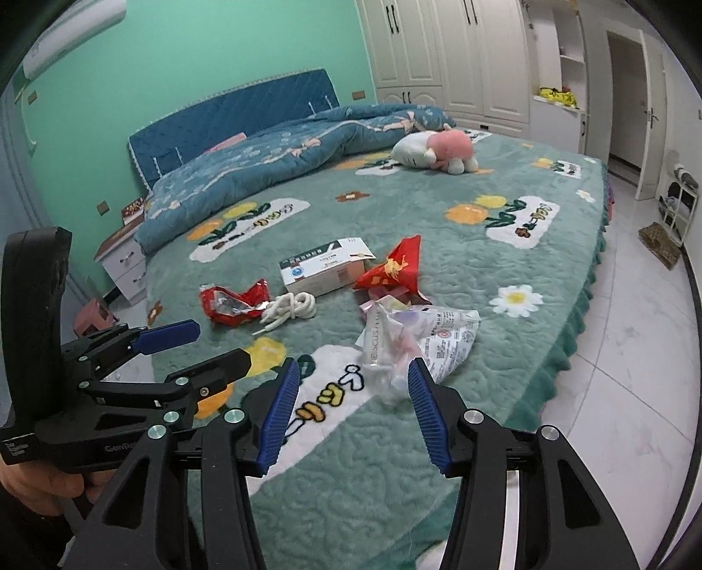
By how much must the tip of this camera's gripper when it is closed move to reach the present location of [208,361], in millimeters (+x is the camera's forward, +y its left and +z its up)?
(3, 79, 1)

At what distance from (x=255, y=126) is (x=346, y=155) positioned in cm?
123.8

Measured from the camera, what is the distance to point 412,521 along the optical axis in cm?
16.0

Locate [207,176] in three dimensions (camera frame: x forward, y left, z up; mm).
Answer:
(938, 593, 501)

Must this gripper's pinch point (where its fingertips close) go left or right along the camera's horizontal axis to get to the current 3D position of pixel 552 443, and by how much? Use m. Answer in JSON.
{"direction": "right", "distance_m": 0.058}

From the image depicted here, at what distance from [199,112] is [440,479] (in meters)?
2.284

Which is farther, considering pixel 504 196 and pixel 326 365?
pixel 504 196

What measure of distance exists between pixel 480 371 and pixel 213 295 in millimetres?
363

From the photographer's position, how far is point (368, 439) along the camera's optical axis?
0.231 m

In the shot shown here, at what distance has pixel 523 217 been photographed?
1.514 ft

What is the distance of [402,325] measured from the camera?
257mm

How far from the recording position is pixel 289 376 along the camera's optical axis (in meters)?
0.105

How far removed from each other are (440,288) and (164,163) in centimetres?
203.6

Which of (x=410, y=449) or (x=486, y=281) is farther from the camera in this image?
(x=486, y=281)

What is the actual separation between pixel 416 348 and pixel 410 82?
2748 millimetres

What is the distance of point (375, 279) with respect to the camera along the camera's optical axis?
34.1 centimetres

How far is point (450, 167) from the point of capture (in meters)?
0.683

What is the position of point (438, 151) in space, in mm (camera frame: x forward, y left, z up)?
(677, -257, 423)

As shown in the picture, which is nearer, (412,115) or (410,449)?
(410,449)

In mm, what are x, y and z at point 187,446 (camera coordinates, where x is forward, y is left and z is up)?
(63, 50, -46)

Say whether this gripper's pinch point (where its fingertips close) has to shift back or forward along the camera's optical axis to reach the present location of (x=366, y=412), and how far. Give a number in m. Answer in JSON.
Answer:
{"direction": "forward", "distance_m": 0.126}

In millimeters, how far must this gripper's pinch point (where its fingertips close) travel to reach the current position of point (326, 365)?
192

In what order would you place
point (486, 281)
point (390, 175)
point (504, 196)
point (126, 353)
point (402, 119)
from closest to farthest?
point (126, 353) → point (486, 281) → point (504, 196) → point (390, 175) → point (402, 119)

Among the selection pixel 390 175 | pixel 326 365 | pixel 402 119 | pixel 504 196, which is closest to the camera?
pixel 326 365

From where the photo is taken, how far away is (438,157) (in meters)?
0.686

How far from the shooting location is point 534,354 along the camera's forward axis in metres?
0.251

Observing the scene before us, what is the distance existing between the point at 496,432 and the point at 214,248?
70.0 centimetres
